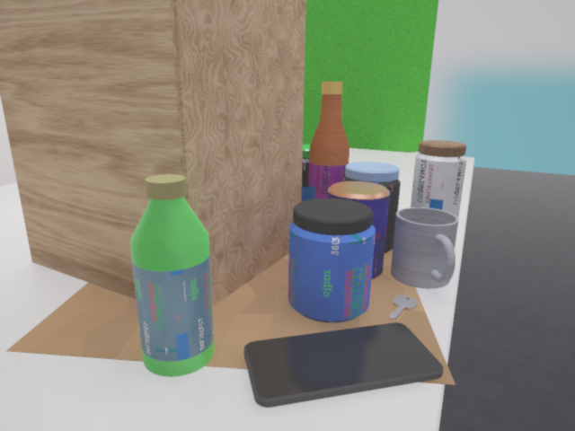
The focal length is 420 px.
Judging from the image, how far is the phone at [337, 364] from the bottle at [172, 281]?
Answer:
Approximately 151 millimetres.
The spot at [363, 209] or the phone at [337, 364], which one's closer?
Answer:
The phone at [337, 364], by the look of it.
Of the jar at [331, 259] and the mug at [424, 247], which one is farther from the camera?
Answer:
The mug.
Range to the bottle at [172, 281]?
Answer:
Somewhere near 318 millimetres.
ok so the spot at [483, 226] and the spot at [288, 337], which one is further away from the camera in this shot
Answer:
The spot at [483, 226] lies farther out.
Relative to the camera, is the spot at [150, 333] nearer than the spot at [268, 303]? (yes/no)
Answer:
Yes
